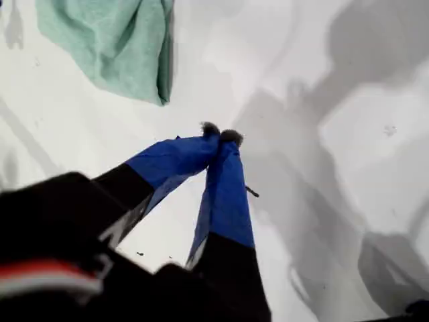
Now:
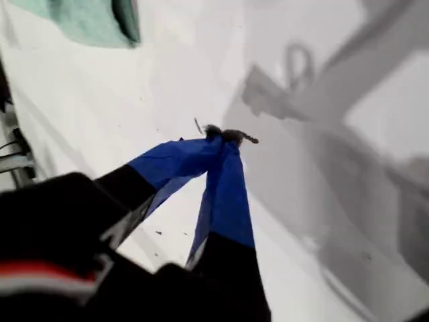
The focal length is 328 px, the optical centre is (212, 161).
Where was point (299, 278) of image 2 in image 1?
[274, 303]
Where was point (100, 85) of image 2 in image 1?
[114, 121]
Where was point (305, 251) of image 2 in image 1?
[283, 284]
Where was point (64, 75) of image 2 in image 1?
[69, 100]
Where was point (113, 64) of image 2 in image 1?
[137, 111]
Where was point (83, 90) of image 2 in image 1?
[90, 120]
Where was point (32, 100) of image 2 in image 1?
[10, 107]
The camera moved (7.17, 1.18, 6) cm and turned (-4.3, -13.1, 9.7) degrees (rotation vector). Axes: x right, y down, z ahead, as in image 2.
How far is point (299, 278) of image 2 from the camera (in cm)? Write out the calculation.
Match in image 1: (274, 303)
Lens distortion: small
With the camera's turn undone = (274, 303) rotated by (4.3, 13.1, -9.7) degrees = (376, 265)
Disparity in x = 376 - 299 = 77 px
Pixels from centre = 376 - 212 = 164 px
Depth = (focal length * move right - pixels from centre * move ahead) / disparity = (328 * 7.17 - 164 * 6) / 77 = (2351.76 - 984) / 77 = 1367.76 / 77 = 17.8 cm
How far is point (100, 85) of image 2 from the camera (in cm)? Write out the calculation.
Match in image 1: (114, 121)
Lens distortion: small
With the camera's turn undone = (114, 121) rotated by (4.3, 13.1, -9.7) degrees = (184, 108)
Disparity in x = 184 - 100 = 84 px
Pixels from centre = 184 - 212 = -28 px
Depth = (focal length * move right - pixels from centre * move ahead) / disparity = (328 * 7.17 - (-28) * 6) / 84 = (2351.76 - (-168)) / 84 = 2519.76 / 84 = 30.0 cm
